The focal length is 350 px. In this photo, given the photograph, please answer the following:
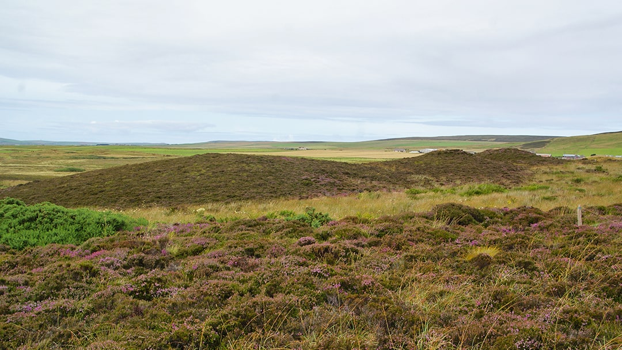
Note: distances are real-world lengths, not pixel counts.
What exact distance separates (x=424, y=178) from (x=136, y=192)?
2028 cm

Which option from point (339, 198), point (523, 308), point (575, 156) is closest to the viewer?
point (523, 308)

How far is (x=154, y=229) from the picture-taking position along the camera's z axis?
9.09 m

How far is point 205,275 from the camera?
18.7ft

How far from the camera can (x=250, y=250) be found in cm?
699

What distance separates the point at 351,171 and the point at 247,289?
23351 mm

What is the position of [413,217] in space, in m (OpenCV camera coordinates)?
(2.93, 1.20, 10.09)

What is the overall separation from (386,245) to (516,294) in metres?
2.84

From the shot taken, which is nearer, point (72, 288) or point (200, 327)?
point (200, 327)

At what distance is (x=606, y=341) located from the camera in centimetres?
388

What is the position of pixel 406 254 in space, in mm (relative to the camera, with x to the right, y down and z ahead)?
(1801, 1507, 6703)

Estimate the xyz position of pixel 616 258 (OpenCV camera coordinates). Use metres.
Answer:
(5.30, 1.45, 6.16)

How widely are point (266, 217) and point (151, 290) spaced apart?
5434 mm

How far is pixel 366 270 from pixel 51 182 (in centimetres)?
2701

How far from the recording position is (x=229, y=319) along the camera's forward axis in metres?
4.27

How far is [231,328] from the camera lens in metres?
4.13

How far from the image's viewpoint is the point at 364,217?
33.8 ft

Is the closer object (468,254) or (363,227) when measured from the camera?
(468,254)

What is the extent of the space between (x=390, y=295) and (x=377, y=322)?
70 cm

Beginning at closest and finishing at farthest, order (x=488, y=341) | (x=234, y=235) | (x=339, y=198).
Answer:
(x=488, y=341), (x=234, y=235), (x=339, y=198)

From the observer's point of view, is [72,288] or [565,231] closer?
[72,288]

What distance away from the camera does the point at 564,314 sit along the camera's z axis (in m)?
4.36

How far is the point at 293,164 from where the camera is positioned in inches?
1108
